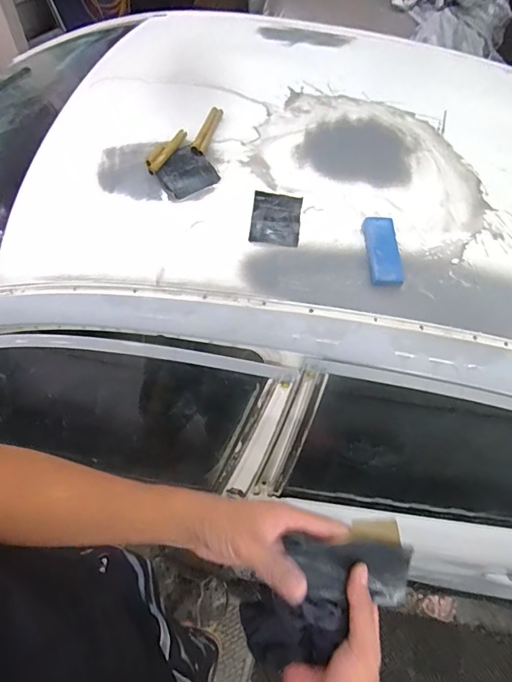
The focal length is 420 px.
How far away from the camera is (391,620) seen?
1529 mm

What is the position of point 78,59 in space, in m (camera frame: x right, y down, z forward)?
(-0.501, -0.795, 1.174)

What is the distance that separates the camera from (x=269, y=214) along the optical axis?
792 mm

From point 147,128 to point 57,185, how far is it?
22.9cm

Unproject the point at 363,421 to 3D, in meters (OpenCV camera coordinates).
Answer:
(0.342, 0.258, 1.326)

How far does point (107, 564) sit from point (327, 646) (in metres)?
0.28

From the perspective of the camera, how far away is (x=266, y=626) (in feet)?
1.29

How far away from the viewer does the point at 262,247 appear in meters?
0.77

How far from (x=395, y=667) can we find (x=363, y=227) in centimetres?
140.6

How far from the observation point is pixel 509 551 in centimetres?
97.0

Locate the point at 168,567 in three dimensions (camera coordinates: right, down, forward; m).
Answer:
(-0.245, 0.638, 1.170)

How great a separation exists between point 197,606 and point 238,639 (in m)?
0.33

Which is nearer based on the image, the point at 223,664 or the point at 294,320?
the point at 294,320

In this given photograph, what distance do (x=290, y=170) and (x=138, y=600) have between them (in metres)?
0.77

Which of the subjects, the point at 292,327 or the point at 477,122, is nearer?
the point at 292,327

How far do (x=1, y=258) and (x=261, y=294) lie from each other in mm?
512

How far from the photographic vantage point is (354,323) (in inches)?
28.67

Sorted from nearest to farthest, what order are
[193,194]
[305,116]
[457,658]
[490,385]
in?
1. [490,385]
2. [193,194]
3. [305,116]
4. [457,658]

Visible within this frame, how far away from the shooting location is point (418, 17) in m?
2.23

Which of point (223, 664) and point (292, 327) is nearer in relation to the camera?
point (292, 327)

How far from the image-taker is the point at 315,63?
1055mm

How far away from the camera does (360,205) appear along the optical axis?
81.1 centimetres

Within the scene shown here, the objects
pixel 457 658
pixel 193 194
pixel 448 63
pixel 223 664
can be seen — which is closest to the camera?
pixel 193 194
